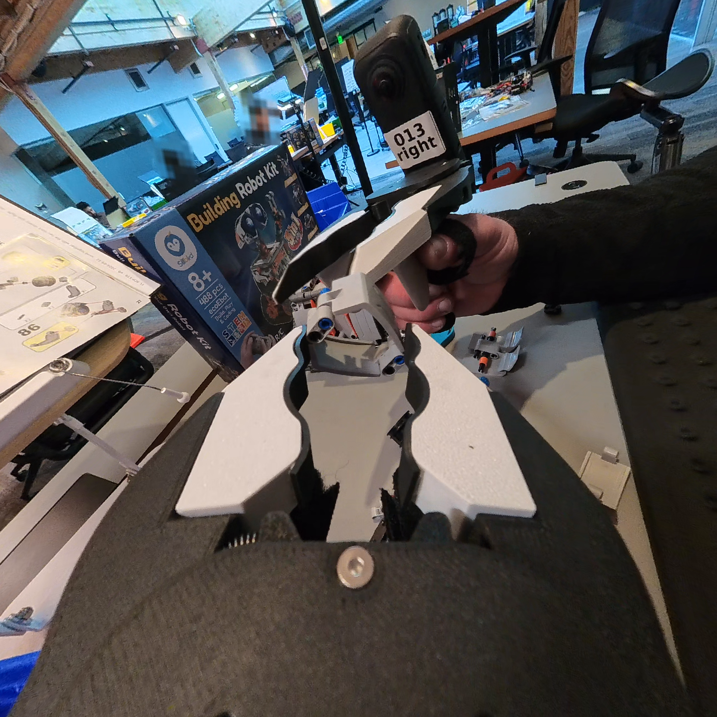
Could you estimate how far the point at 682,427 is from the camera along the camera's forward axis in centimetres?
19.4

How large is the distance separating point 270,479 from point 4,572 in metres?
0.52

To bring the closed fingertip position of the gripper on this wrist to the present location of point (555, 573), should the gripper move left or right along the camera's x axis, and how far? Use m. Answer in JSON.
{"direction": "right", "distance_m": 0.034}

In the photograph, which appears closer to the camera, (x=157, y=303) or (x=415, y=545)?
(x=415, y=545)

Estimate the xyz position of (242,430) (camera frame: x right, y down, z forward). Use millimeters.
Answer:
(-30, 19, 79)

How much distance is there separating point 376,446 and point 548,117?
5.313 feet

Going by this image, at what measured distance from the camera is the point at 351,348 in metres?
0.15

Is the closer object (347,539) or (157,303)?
(347,539)

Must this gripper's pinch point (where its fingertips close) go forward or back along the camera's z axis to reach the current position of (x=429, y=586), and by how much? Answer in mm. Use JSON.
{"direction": "back", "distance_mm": 105}

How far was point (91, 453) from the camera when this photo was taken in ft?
1.50

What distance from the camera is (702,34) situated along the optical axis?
3.01 metres

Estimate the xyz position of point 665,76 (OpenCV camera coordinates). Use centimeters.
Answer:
(47.1, -43.3, 46.2)

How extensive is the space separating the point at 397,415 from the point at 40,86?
8025 millimetres

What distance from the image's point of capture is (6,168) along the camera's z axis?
4.90 metres

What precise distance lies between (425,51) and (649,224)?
0.21 meters

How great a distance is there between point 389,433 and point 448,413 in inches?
7.18

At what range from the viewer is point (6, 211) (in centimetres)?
28.9

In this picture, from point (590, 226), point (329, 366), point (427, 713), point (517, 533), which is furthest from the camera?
point (590, 226)

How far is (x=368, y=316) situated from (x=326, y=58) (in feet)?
5.33

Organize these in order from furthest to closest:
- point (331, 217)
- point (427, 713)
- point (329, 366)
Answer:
point (331, 217) > point (329, 366) > point (427, 713)

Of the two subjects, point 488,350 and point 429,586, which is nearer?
point 429,586

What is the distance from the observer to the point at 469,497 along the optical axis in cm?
6.3

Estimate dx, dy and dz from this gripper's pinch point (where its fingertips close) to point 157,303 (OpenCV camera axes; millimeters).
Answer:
(-234, -49, 198)

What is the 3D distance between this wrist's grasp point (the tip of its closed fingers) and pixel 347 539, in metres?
0.18

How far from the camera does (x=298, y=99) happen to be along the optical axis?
264.8 centimetres

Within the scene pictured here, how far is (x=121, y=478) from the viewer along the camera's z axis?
38.9 cm

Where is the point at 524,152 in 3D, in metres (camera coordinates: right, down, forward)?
(1.461, -1.816, 2.647)
